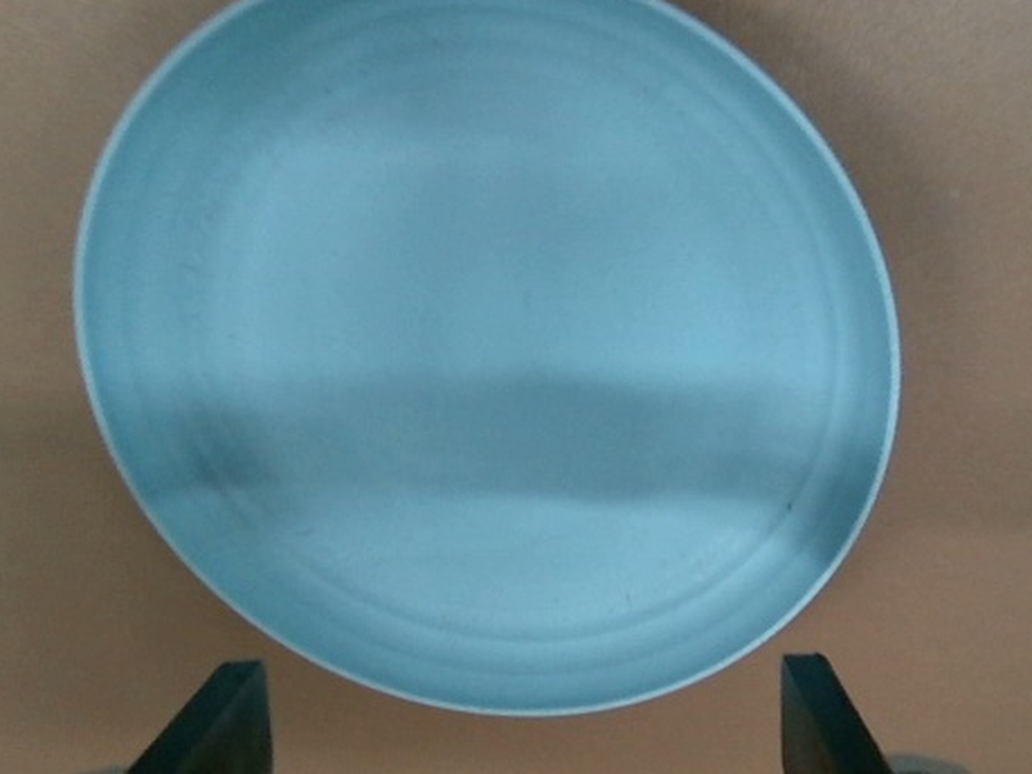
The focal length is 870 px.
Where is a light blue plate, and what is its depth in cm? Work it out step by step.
Position in the image: (486, 307)
Edges: (91, 198), (884, 463)
Size in pixels = sqrt((884 - 91)^2 + (463 - 198)^2) = 836 px
Physical size: about 19.9 cm
Depth = focal length * physical size / size in pixels = 870 * 19.9 / 836 = 20.7 cm
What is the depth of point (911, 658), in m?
0.254
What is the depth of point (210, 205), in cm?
21.9
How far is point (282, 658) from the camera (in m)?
0.283
